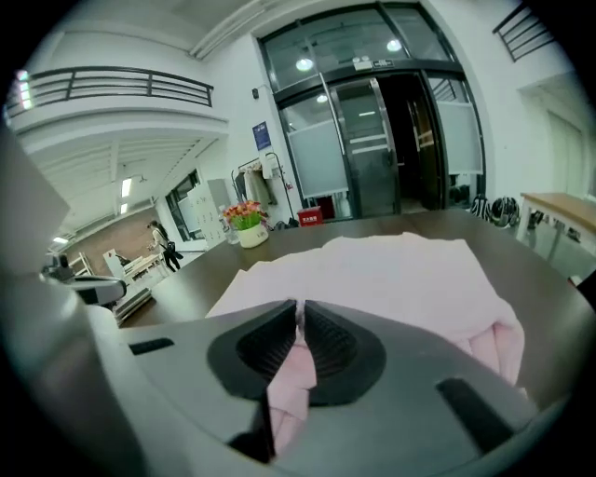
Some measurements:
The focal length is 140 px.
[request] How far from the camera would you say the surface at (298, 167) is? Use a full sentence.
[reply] The distance from the camera to the surface at (298, 167) is 2.47 meters.
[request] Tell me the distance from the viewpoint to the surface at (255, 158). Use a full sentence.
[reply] The range from the camera to the surface at (255, 158) is 2.09 meters.
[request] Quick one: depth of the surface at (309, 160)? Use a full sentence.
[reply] The surface at (309, 160) lies at roughly 2.35 meters from the camera.
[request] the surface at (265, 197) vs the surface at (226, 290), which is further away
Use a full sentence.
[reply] Between the surface at (265, 197) and the surface at (226, 290), the one lying at greater depth is the surface at (265, 197).
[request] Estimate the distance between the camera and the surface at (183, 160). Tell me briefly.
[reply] The surface at (183, 160) sits 2.93 meters from the camera.
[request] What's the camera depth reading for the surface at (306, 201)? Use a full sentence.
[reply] Measured from the camera, the surface at (306, 201) is 2.75 meters away.
